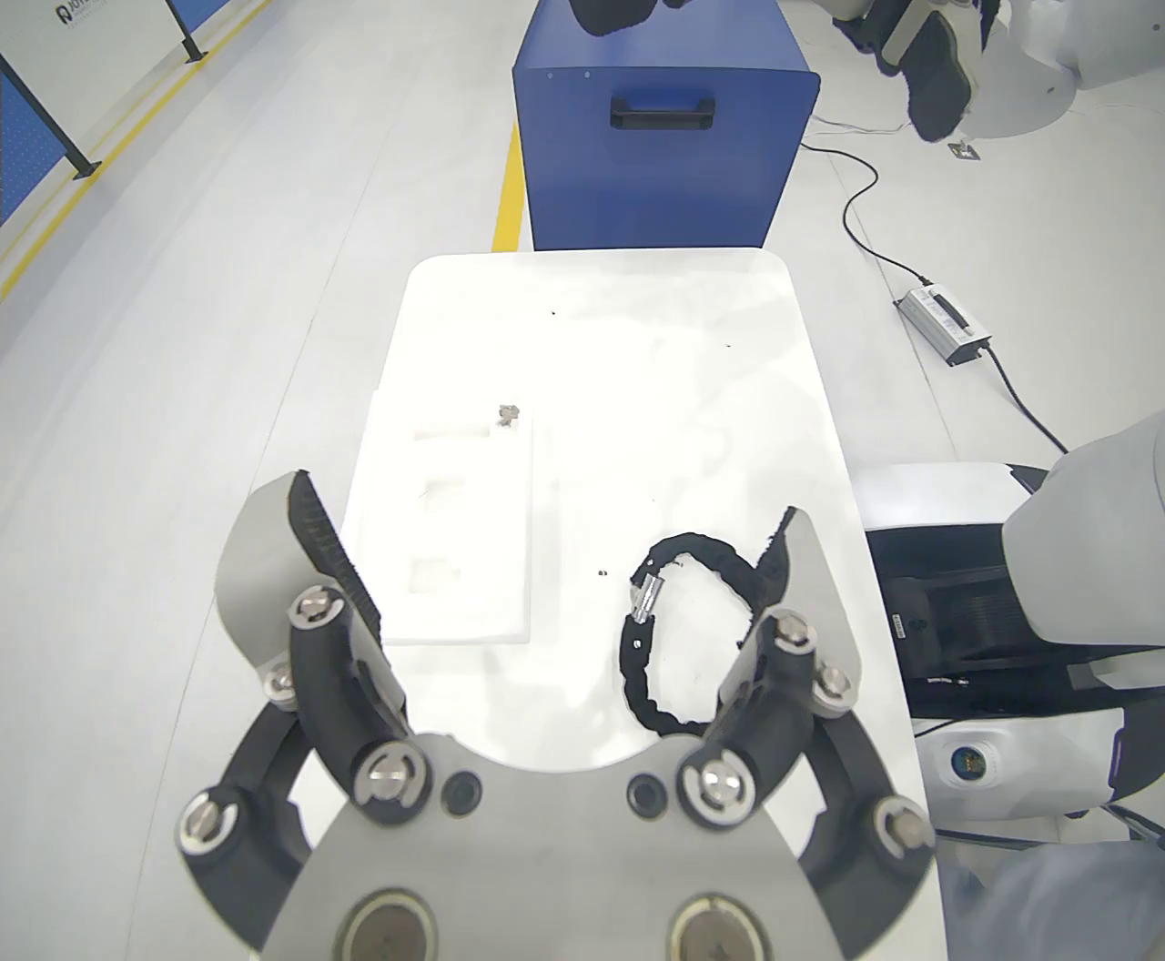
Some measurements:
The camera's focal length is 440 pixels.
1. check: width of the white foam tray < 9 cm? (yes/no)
no
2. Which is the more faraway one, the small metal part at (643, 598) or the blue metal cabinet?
the blue metal cabinet
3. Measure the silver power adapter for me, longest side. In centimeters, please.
around 28.5 cm
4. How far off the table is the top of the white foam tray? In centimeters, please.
around 3.7 cm
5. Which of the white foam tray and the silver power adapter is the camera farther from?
the silver power adapter
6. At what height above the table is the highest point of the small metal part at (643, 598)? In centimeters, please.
around 3.3 cm
